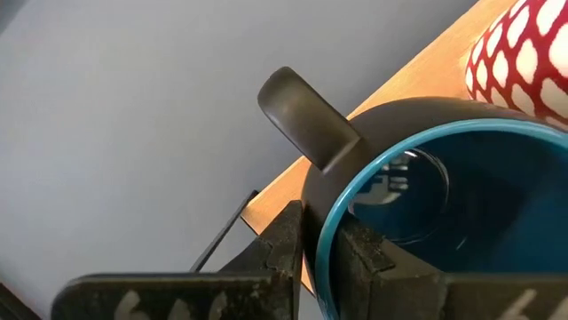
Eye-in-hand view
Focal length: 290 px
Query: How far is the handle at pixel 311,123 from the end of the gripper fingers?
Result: 0.037 meters.
